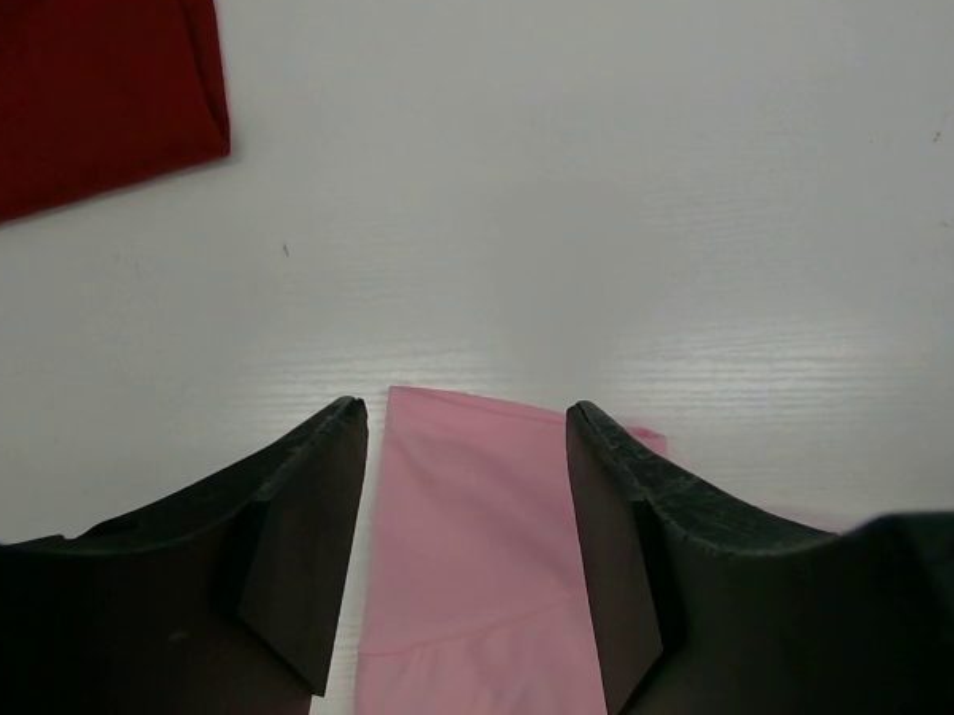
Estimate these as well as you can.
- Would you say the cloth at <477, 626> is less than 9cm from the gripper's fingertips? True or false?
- False.
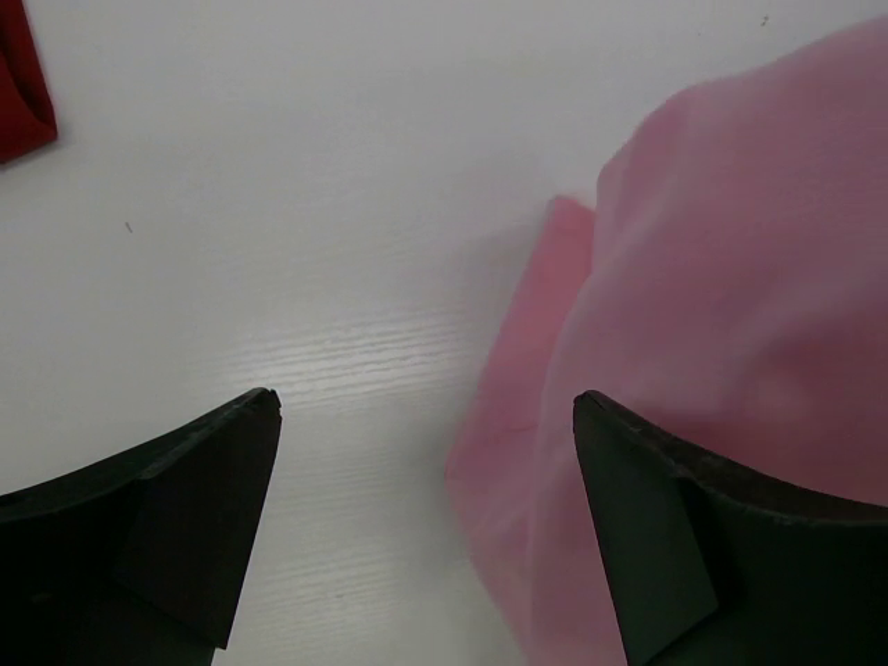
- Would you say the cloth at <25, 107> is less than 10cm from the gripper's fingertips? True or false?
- False.
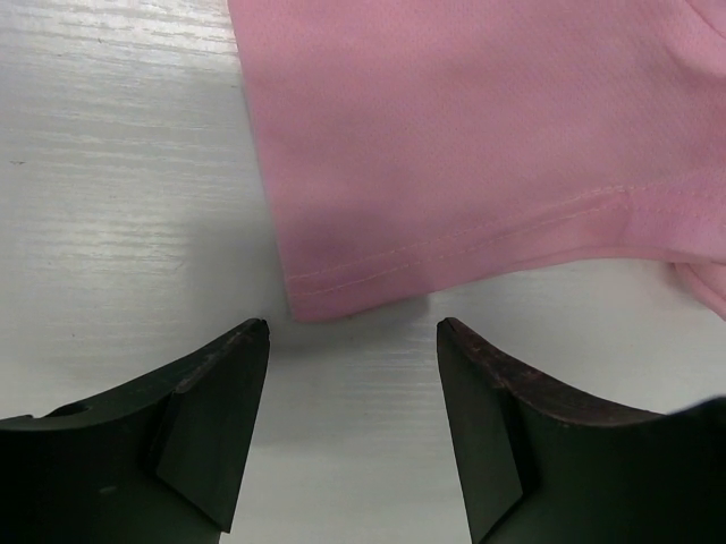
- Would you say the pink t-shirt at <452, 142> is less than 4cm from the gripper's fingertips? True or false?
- False.
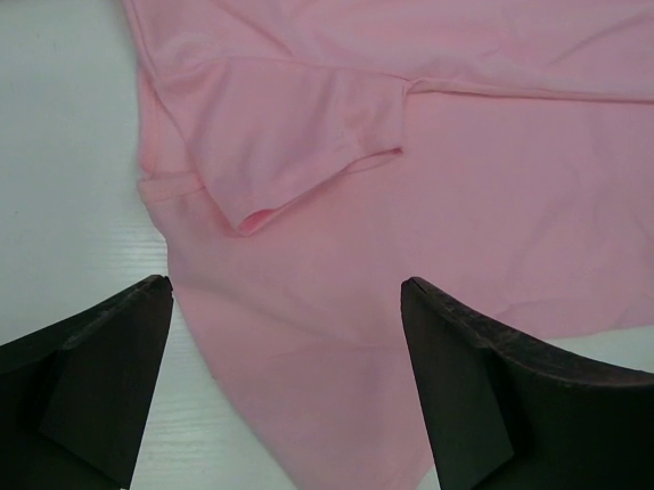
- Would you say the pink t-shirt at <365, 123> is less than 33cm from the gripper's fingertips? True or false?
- True.
